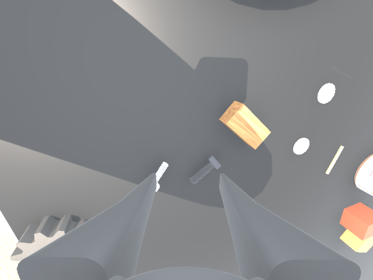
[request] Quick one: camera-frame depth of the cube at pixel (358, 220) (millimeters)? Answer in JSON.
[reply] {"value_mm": 271}
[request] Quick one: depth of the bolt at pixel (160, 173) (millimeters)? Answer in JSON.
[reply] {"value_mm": 157}
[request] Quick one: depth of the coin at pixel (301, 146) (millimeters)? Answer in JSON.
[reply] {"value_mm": 204}
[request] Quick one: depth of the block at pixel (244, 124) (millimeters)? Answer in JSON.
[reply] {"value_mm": 155}
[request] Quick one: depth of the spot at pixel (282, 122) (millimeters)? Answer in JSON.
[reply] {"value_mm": 186}
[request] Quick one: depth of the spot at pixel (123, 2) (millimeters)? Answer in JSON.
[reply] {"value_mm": 113}
